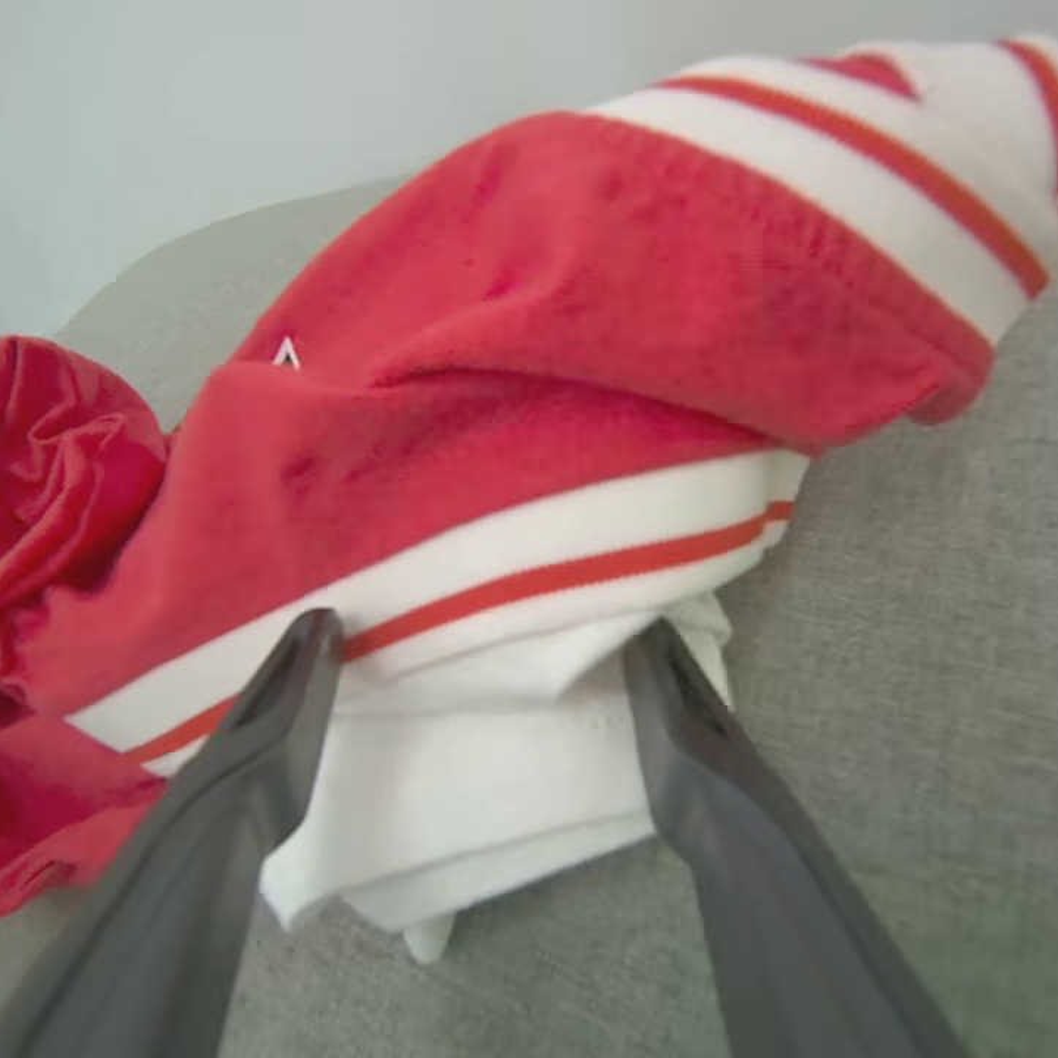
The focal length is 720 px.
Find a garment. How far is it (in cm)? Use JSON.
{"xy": [710, 274], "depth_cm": 8.2}
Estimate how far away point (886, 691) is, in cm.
11.0
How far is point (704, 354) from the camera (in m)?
0.08
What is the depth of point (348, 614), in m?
0.11
